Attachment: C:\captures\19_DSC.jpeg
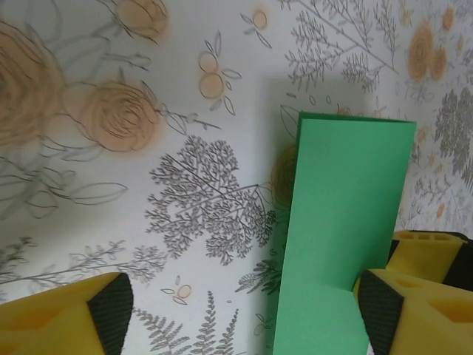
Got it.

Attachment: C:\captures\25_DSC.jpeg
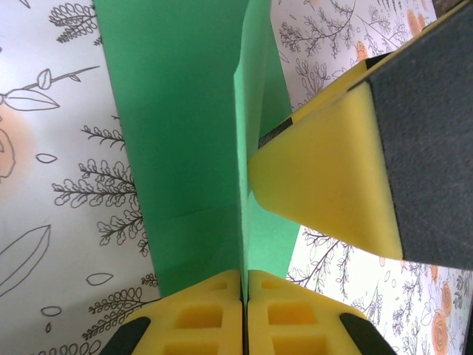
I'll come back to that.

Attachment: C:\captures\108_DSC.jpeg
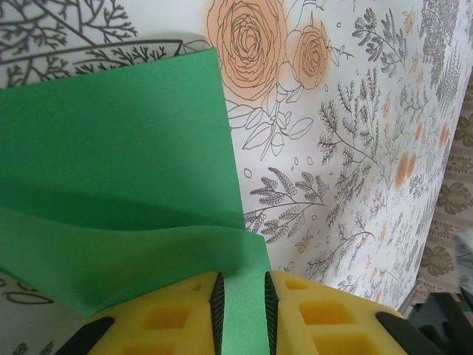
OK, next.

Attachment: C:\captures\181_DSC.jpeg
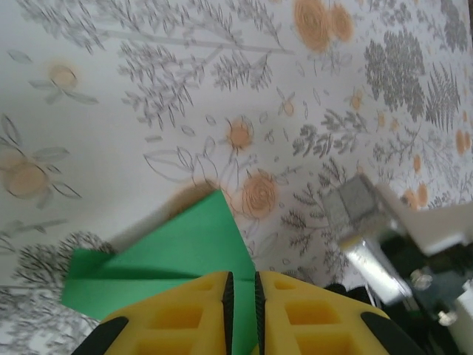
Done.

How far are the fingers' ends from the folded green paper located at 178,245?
5 centimeters
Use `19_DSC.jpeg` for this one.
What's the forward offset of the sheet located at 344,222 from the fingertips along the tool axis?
6 centimeters
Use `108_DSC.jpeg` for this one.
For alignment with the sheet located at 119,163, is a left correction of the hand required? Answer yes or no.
Yes
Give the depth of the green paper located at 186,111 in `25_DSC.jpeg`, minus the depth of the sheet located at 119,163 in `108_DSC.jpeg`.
4 centimeters
